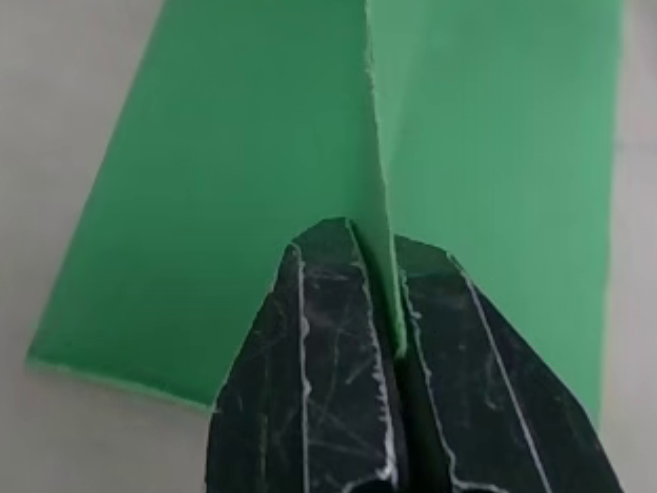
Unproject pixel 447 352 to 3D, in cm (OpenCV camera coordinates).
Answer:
(1.0, 0.9, 7.0)

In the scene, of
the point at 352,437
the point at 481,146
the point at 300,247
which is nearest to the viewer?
the point at 352,437

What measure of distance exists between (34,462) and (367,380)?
45 millimetres

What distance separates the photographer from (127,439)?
95mm

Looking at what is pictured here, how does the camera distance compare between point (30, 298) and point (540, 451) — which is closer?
point (540, 451)

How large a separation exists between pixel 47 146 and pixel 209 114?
0.022 m

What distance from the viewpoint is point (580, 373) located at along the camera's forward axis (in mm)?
115

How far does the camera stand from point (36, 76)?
0.109 m

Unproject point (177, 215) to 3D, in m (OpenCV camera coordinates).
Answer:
(-0.019, -0.004, 0.107)

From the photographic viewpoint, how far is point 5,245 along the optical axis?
0.100m

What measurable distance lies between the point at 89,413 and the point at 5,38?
0.052 m

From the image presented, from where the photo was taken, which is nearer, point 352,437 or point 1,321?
point 352,437

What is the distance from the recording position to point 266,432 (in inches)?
2.51

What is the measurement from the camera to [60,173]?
0.345ft

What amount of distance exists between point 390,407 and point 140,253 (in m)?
0.050

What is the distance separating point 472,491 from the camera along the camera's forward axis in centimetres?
6.0

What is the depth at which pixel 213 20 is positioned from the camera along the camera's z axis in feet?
0.390

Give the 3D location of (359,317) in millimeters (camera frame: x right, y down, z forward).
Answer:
(3, 6, 74)

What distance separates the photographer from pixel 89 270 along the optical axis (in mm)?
102

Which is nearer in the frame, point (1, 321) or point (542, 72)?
point (1, 321)

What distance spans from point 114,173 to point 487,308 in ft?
0.181

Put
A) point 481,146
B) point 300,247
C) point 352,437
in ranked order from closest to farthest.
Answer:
point 352,437 < point 300,247 < point 481,146

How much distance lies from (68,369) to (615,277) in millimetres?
77
